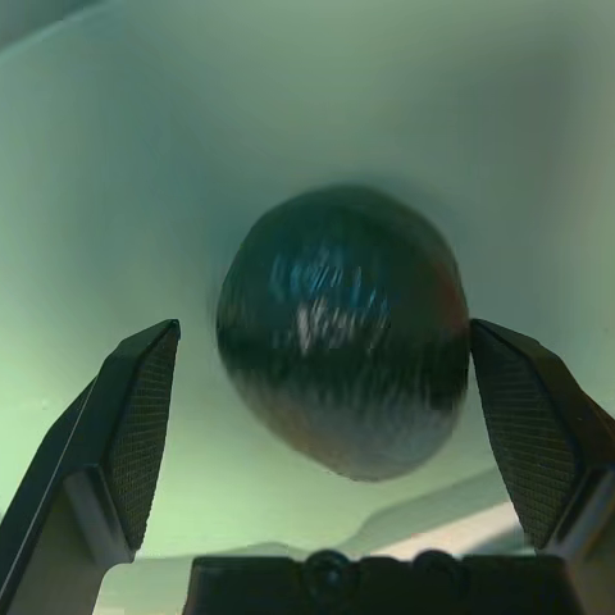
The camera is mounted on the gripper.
Operator: Ignore everything else; how wide is the dark green avocado? Report lengths in inches.
Robot: 2.5 in
Operator: what is distance of the dark green avocado to the camera
Report lengths in inches.
Robot: 4.2 in
